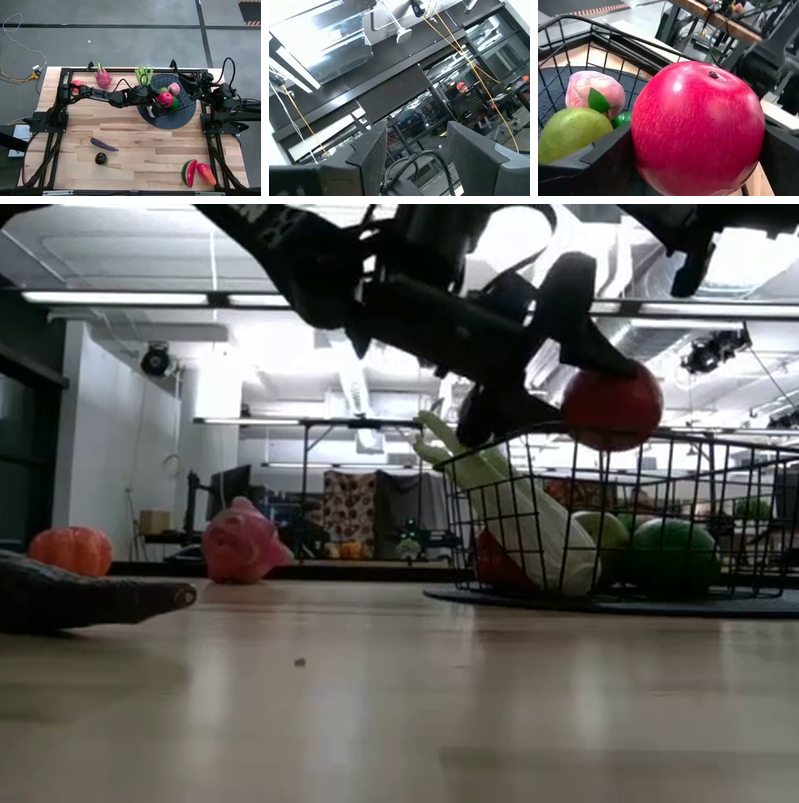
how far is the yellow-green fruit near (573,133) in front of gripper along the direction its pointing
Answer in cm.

5.8 cm.

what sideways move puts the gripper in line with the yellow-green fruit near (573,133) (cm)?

Left: 12.2 cm.

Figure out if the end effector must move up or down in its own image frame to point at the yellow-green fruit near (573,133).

Down.

